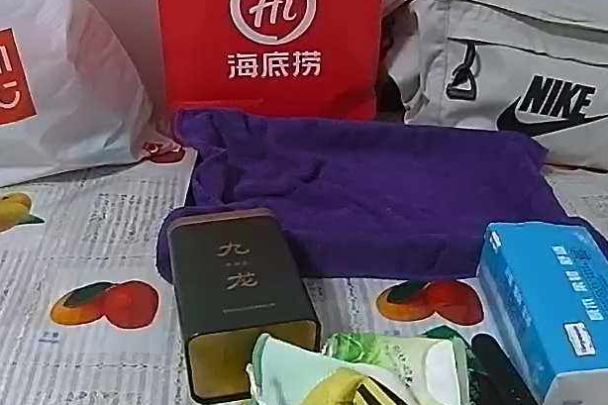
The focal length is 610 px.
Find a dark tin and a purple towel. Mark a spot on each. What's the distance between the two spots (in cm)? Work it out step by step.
Dark tin: at (241, 294), depth: about 36.6 cm
Purple towel: at (374, 195), depth: about 56.9 cm
Difference across the image: about 14.1 cm
Depth difference = 56.9 - 36.6 = 20.3 cm
Total distance = sqrt(difference across the image^2 + depth difference^2) = sqrt(14.1^2 + 20.3^2) = 24.7 cm
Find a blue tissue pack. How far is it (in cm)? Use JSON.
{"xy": [572, 314], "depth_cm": 35.9}
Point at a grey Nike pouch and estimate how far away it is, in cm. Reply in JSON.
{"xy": [533, 86], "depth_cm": 59.8}
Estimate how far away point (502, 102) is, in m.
0.607
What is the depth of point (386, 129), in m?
0.624
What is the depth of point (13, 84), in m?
0.498
